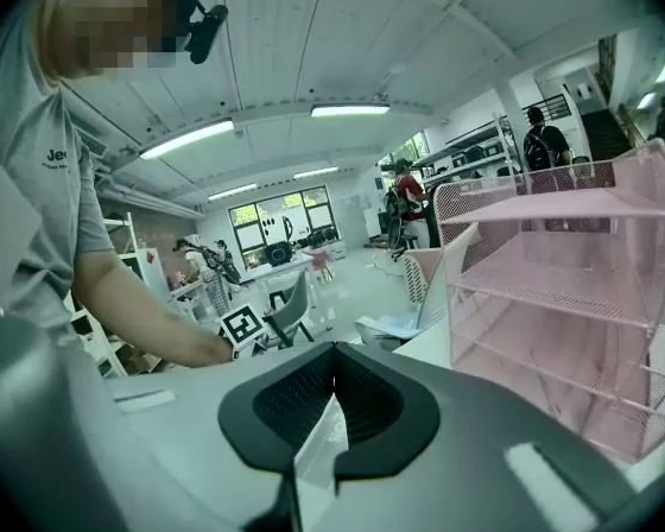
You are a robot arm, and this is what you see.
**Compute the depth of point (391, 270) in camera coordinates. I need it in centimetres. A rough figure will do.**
about 312 cm

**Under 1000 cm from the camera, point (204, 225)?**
yes

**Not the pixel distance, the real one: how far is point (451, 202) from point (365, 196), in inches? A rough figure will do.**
about 208 in

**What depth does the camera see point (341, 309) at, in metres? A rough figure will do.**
about 2.27 m

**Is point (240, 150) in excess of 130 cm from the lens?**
yes

